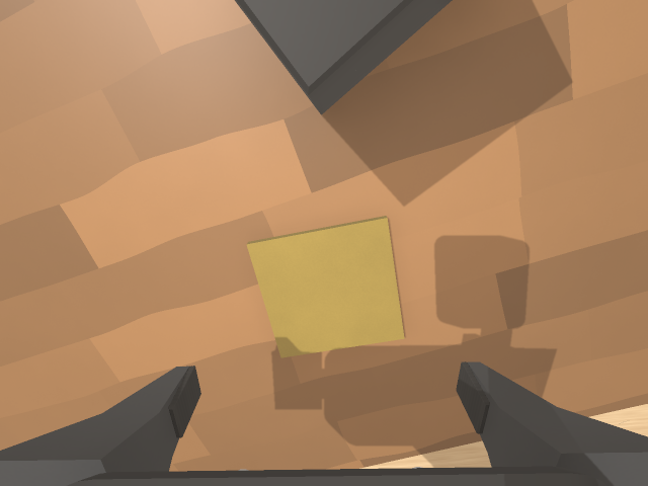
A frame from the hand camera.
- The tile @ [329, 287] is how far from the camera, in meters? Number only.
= 0.163
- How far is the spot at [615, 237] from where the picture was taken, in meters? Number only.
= 0.156
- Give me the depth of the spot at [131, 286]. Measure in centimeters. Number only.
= 17.0
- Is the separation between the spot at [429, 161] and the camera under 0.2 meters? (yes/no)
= Yes.
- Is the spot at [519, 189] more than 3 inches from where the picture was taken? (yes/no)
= Yes.
